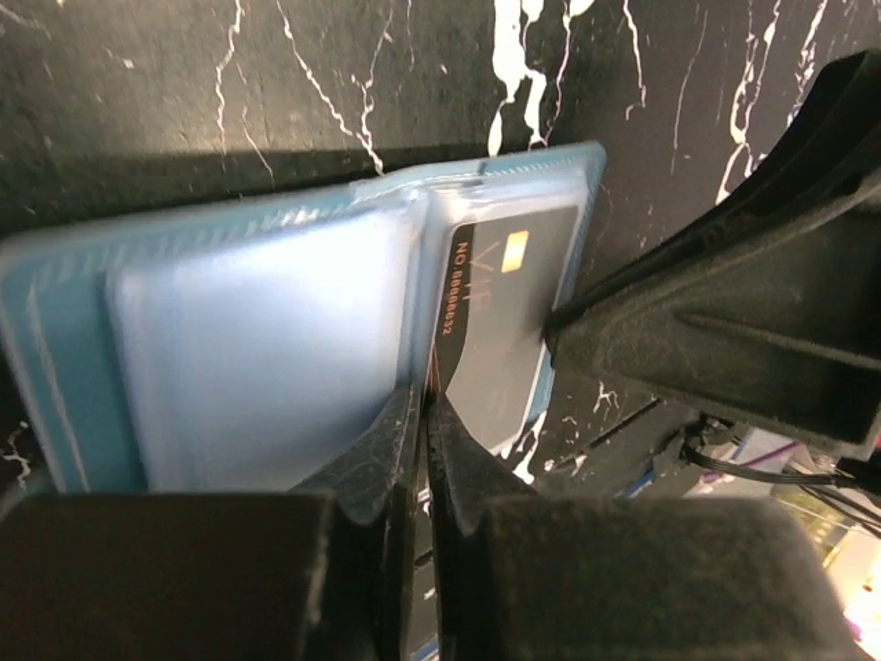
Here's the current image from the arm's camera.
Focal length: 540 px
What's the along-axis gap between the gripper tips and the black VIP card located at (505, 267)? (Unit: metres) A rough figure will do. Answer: Roughly 0.03 m ahead of the tips.
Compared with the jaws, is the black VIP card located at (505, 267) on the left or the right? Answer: Right, judging by the image.
